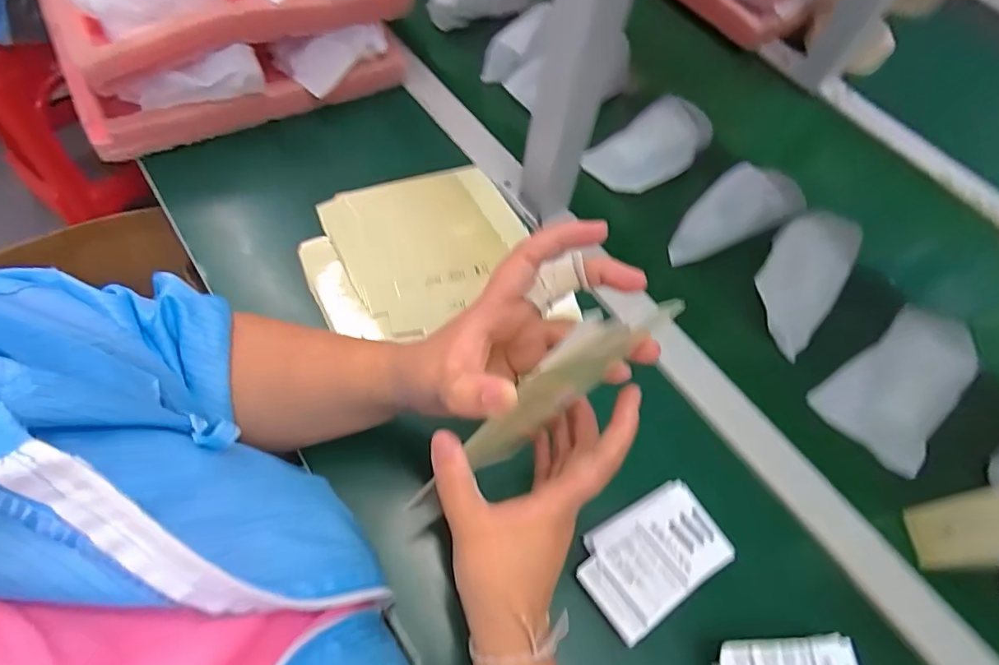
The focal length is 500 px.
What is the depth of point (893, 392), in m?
0.42
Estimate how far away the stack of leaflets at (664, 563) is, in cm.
35.7
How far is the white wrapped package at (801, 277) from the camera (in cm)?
46.3
